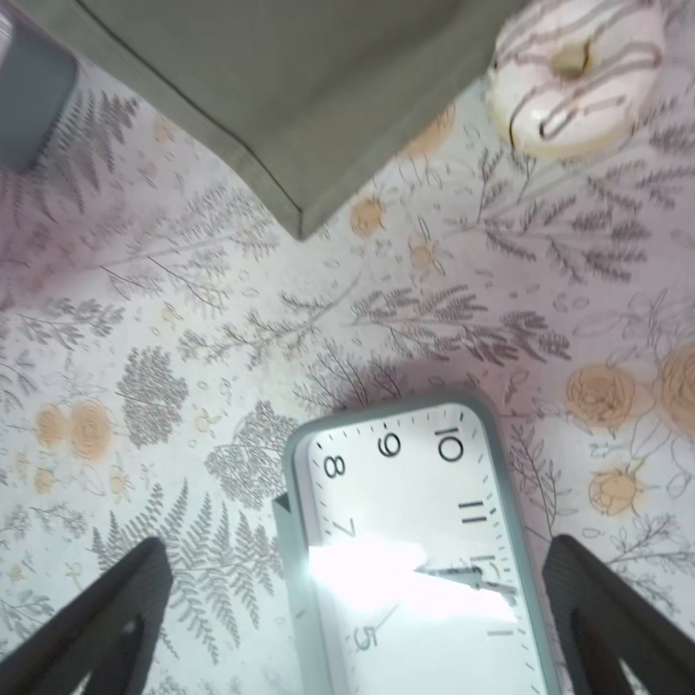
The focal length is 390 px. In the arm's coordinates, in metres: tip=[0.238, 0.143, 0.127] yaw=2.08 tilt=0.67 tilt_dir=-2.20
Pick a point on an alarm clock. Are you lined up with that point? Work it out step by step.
Alarm clock: at (410, 512)
Spot straight below the gripper: (419, 487)
Error right in the picture ≈ -0.004 m
Error up in the picture ≈ -0.011 m
Picture right, in the arm's axes = (cos(yaw), sin(yaw)) = (cos(2.08), sin(2.08)) = (-0.487, 0.873)
Picture up, in the arm's axes = (-sin(yaw), cos(yaw)) = (-0.873, -0.487)
Move = error right · picture right + error up · picture up = -0.004 · (-0.487, 0.873) + (-0.011) · (-0.873, -0.487) = (0.012, 0.002) m
New position = tip + move = (0.238, 0.143) + (0.012, 0.002) = (0.250, 0.145) m
Distance to move = √(0.012² + 0.002²) = 0.012 m
Lined up (within 0.02 m)? 0.012 < 0.02, so yes
